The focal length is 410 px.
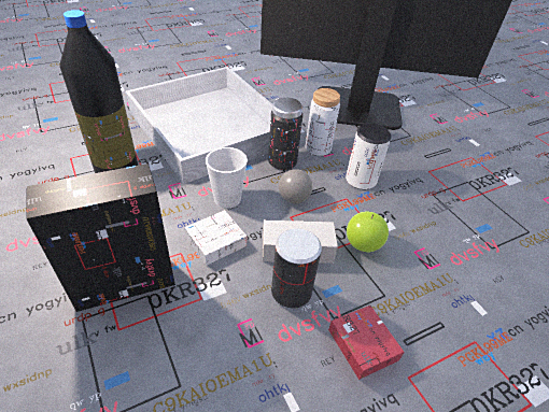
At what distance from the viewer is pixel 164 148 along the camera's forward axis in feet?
2.88

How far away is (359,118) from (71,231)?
29.45 inches

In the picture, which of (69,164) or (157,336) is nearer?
(157,336)

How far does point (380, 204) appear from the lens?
83.5 cm

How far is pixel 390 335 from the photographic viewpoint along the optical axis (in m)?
0.59

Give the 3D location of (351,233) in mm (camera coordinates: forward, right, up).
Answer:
(716, 133, -49)

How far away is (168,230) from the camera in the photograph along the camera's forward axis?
752 mm

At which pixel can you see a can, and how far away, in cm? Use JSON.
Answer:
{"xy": [367, 156], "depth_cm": 80.4}

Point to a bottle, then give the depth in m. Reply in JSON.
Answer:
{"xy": [96, 97], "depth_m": 0.703}

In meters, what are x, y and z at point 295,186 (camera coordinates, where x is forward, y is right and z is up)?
(0.777, 0.039, 0.036)

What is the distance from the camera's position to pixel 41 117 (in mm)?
988

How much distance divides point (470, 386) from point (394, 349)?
118 millimetres

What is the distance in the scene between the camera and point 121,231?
54.7 cm

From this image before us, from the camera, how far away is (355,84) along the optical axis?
1.02 metres

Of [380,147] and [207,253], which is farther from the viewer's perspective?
[380,147]

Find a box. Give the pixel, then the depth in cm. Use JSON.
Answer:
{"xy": [365, 341], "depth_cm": 58.3}

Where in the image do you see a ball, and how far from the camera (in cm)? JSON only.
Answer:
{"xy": [295, 186], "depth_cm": 77.7}

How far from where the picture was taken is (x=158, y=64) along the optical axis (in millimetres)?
1217

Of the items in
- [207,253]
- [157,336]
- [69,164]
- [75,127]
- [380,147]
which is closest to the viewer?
[157,336]

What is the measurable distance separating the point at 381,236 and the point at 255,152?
1.143 ft

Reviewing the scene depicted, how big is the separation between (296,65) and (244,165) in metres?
0.63
